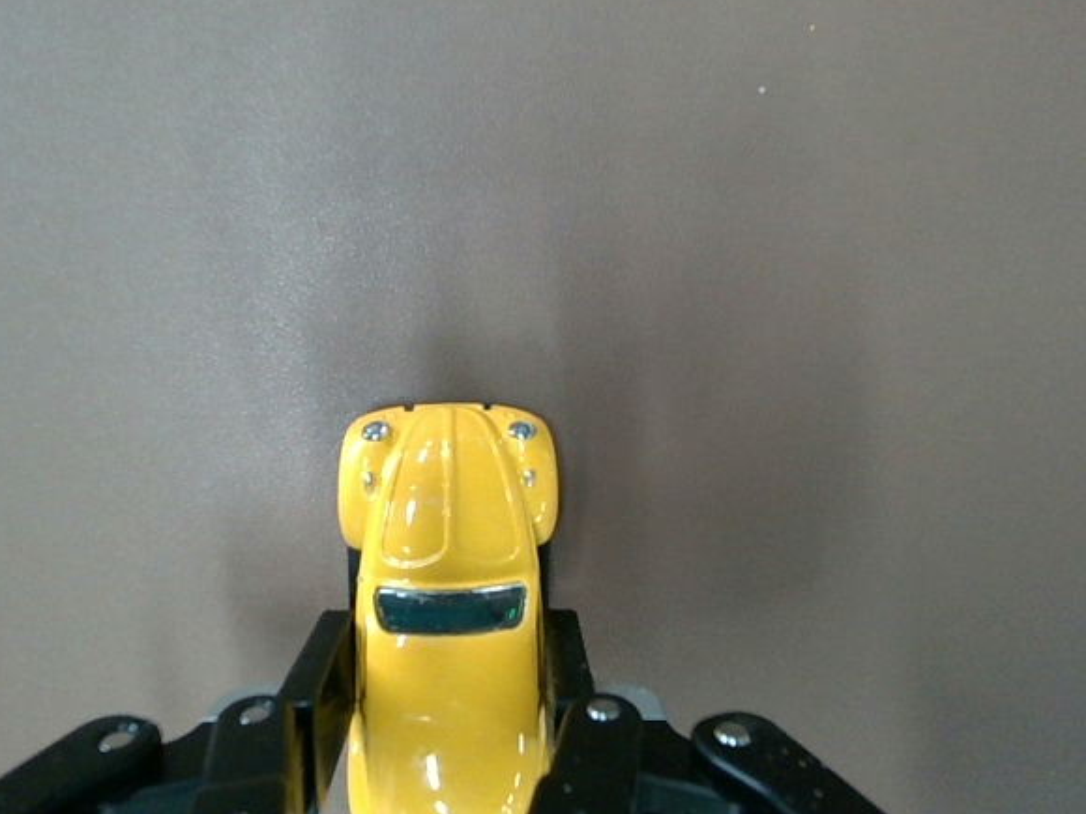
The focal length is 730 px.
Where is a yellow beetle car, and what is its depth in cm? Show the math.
Pixel: (446, 498)
Edges: (354, 610), (542, 610)
Size in pixels = 542 - 354 = 188 px
Physical size ≈ 3.5 cm
Depth = focal length × physical size / size in pixels = 730 × 3.5 / 188 = 13.6 cm
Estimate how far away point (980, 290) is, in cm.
17.2
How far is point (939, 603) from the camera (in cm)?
17.5
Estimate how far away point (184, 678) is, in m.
0.167
